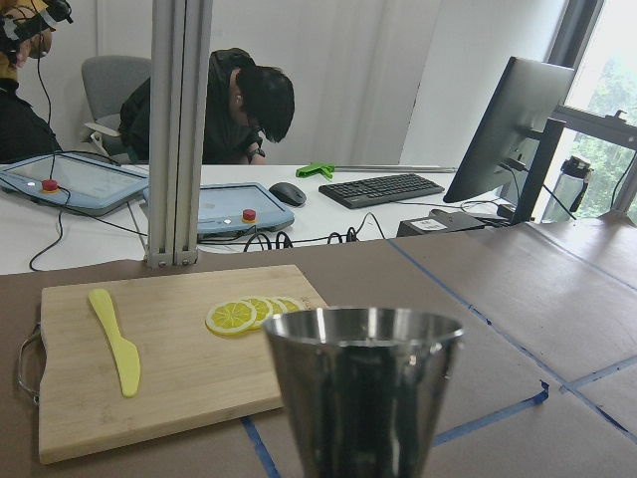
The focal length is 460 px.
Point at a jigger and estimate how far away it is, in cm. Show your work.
Pixel: (370, 415)
Edges: (282, 392), (443, 392)
Apparent span = 443 − 282 = 161 px
True span ≈ 7.5 cm
Distance = focal length × true span ÷ apparent span = 460 × 7.5 ÷ 161 = 21.4 cm
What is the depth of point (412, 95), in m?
2.35
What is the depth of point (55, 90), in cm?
213.3
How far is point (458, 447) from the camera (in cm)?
46.2
